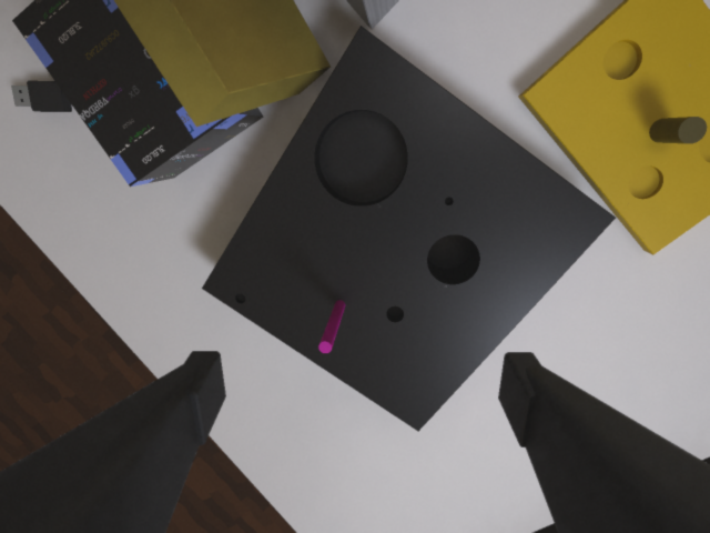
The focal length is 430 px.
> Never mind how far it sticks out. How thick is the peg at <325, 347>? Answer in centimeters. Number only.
0.6
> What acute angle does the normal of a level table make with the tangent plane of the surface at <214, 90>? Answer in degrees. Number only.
62
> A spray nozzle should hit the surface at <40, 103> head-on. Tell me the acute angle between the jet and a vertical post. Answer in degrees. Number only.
1
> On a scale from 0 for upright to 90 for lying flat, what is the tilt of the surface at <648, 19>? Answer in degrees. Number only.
90
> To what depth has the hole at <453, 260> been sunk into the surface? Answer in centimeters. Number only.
3.1
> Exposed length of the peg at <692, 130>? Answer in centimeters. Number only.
2.6
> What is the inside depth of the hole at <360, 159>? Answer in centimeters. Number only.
1.5
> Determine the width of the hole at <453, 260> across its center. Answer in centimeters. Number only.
2.9
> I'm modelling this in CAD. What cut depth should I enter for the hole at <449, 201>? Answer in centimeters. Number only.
0.8
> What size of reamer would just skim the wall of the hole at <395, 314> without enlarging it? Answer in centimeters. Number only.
1.0
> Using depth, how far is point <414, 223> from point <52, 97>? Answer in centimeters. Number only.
23.1
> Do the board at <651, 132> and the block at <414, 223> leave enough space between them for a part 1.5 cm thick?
Nope
